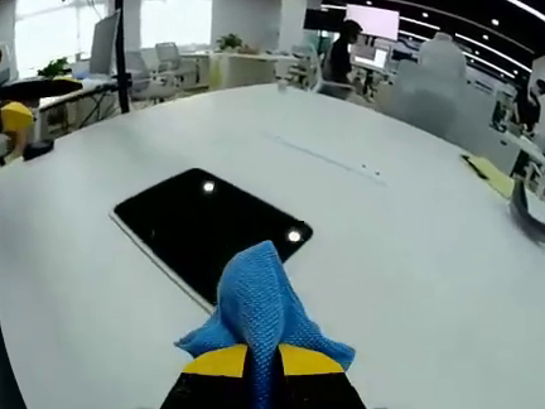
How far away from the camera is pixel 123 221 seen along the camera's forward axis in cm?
29.8

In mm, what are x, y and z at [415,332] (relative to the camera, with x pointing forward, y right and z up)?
(214, 146, -122)

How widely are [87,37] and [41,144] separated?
436.2 centimetres

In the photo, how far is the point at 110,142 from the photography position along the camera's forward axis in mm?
520

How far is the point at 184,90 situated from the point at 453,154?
422.9 centimetres

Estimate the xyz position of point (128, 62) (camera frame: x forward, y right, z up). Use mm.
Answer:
(2326, -1542, 1623)

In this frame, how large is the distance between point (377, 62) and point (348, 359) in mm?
3222

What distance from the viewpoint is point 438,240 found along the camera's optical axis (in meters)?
0.338

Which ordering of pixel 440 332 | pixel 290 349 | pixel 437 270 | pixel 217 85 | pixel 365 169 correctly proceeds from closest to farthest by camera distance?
pixel 290 349 → pixel 440 332 → pixel 437 270 → pixel 365 169 → pixel 217 85

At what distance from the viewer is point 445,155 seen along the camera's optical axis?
2.225 feet

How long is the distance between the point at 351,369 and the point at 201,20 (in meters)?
5.812

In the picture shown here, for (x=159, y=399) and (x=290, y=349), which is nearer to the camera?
(x=290, y=349)

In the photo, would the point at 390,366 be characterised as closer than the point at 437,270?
Yes

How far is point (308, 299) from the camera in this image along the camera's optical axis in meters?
0.242

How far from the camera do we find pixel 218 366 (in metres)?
0.080

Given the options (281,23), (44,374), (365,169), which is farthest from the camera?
(281,23)

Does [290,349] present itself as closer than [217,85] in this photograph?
Yes

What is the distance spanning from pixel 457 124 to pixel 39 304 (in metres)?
1.290

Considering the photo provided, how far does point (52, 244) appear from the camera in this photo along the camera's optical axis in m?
0.253

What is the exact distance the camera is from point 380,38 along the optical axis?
2399mm

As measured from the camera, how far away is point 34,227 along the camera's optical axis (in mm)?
271

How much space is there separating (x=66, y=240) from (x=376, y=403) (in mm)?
383

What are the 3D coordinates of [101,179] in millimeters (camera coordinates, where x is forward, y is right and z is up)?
(384, -288, 48)
